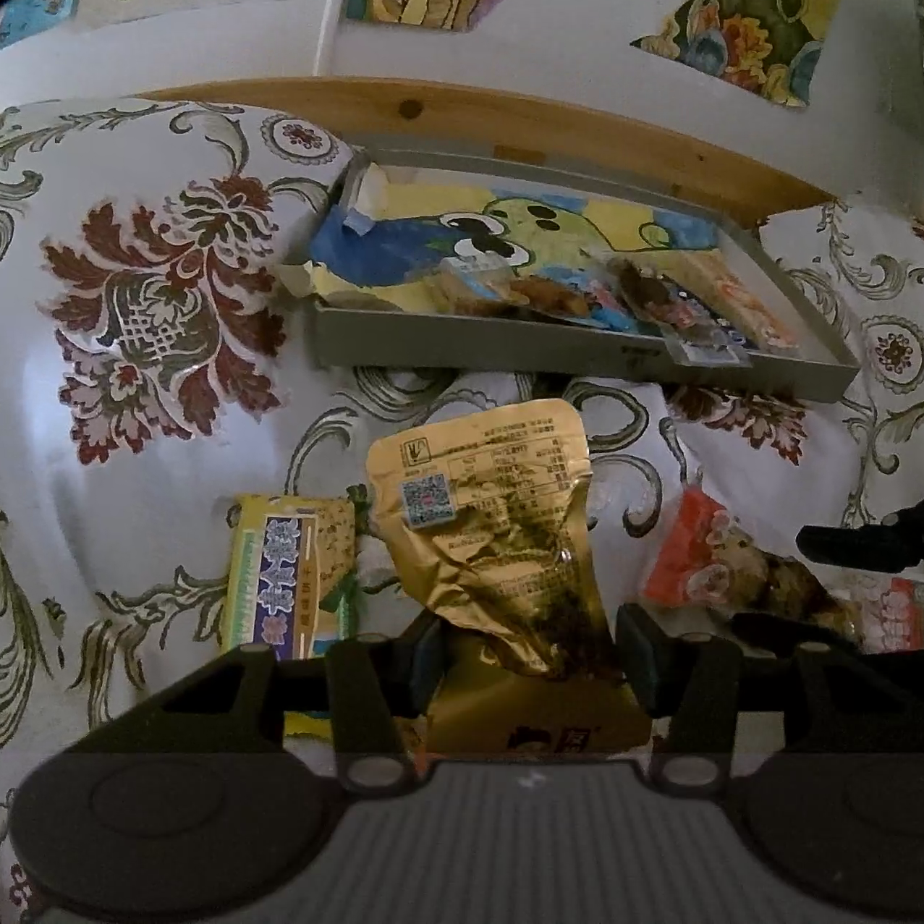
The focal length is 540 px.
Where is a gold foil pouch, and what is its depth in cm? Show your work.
Pixel: (479, 503)
Endpoints: (470, 414), (509, 668)
Apparent size = sqrt((509 - 470)^2 + (668 - 414)^2) = 257 px
Actual size: about 6.9 cm
Depth = focal length * actual size / apparent size = 540 * 6.9 / 257 = 14.5 cm
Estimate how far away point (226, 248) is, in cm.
24.1
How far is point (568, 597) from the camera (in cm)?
14.0
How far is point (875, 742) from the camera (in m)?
0.06
